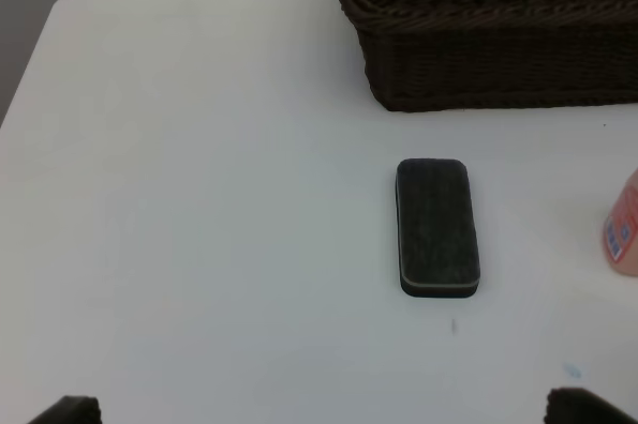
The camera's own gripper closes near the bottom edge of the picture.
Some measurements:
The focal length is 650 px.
Query: if the hand moves 10 centimeters straight ahead, does it still fall short of the black eraser block
Result: yes
Query: Looking at the image, is the black eraser block situated on the gripper's left or right?
Result: right
Query: In the direction the gripper is pointing, how far off is the pink bottle (cm)?
Result: about 28.0 centimeters
Query: Need the left-right offset of the pink bottle wrt the fingertips. In cm, please.
Result: 19.8 centimeters right
